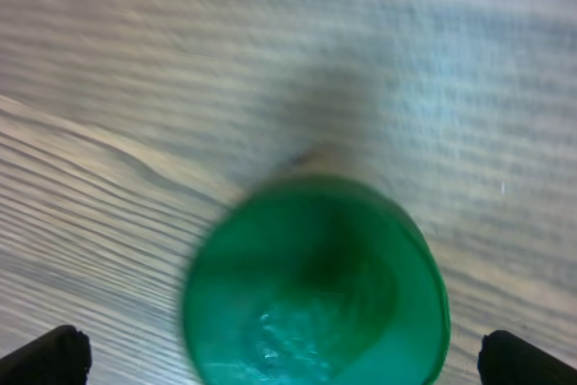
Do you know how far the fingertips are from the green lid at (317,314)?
10 mm
